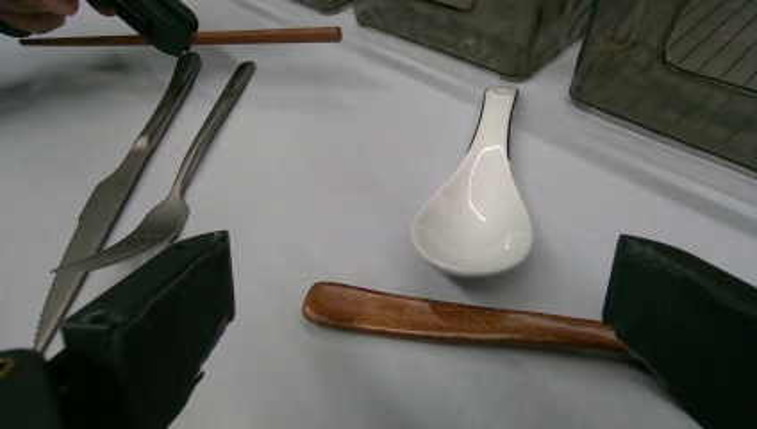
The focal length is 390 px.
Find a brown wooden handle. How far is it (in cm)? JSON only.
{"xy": [349, 308], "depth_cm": 13.6}
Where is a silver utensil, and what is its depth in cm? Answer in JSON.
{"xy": [161, 226], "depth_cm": 18.2}
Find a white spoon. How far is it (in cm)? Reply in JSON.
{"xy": [472, 235], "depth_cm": 14.1}
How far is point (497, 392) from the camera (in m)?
0.117
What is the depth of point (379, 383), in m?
0.123
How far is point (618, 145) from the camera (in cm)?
17.4
